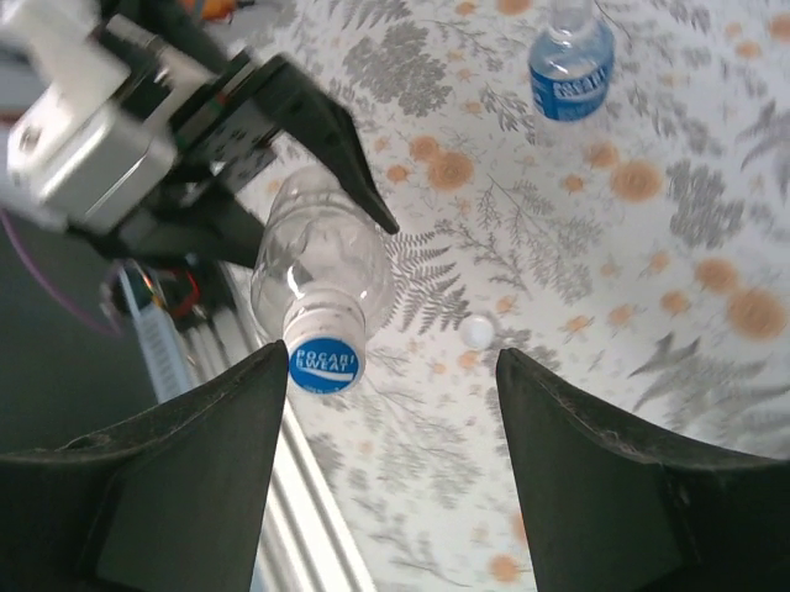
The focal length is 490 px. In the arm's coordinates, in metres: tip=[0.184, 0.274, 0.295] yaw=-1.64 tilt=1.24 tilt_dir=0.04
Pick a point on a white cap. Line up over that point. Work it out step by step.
White cap: at (325, 338)
Spot straight below the gripper: (498, 431)
Error right in the image ≈ -0.026 m
Error up in the image ≈ 0.009 m
Image right, in the arm's axes = (cos(yaw), sin(yaw)) = (cos(-1.64), sin(-1.64)) = (-0.069, -0.998)
Image up, in the arm's axes = (-sin(yaw), cos(yaw)) = (0.998, -0.069)
Move = error right × image right + error up × image up = -0.026 × (-0.069, -0.998) + 0.009 × (0.998, -0.069) = (0.011, 0.025) m
Target = tip + move = (0.184, 0.274) + (0.011, 0.025) = (0.195, 0.299) m
Distance to move = √(0.011² + 0.025²) = 0.027 m
Lined up before the move (within 0.02 m)? 0.027 ≥ 0.02, so no
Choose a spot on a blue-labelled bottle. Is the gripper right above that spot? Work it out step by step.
Blue-labelled bottle: at (322, 286)
Spot straight below the gripper: (498, 431)
Error right in the image ≈ -0.035 m
Error up in the image ≈ 0.035 m
Image right, in the arm's axes = (cos(yaw), sin(yaw)) = (cos(-1.64), sin(-1.64)) = (-0.069, -0.998)
Image up, in the arm's axes = (-sin(yaw), cos(yaw)) = (0.998, -0.069)
Move = error right × image right + error up × image up = -0.035 × (-0.069, -0.998) + 0.035 × (0.998, -0.069) = (0.037, 0.033) m
Target = tip + move = (0.184, 0.274) + (0.037, 0.033) = (0.221, 0.307) m
Distance to move = √(0.037² + 0.033²) = 0.050 m
Lined up (within 0.02 m)? 0.050 ≥ 0.02, so no
